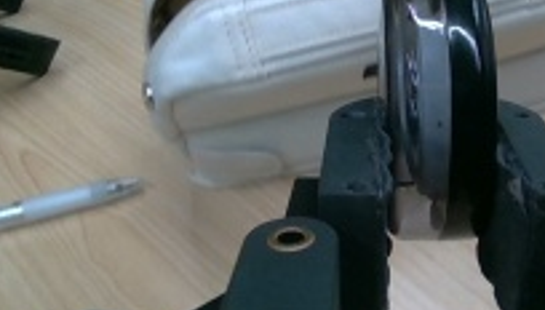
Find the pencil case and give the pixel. [353, 60]
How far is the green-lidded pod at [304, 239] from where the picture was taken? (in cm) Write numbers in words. green-lidded pod not visible
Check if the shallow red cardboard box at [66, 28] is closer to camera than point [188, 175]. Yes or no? not in this picture
